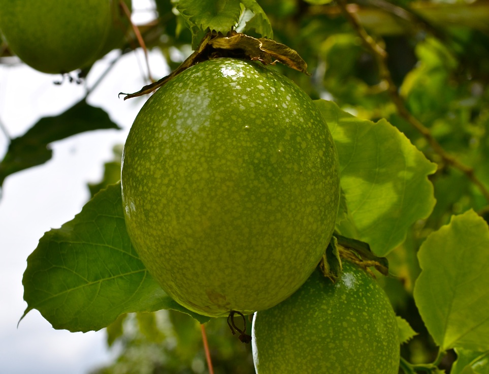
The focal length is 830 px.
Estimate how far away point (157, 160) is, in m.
0.229
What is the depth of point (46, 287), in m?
0.284
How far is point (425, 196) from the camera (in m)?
0.312
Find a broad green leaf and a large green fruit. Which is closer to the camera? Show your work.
Broad green leaf: at (91, 271), depth: about 29.2 cm
Large green fruit: at (229, 186), depth: about 22.1 cm
Comparison: 22.1 < 29.2
Closer to the camera: large green fruit
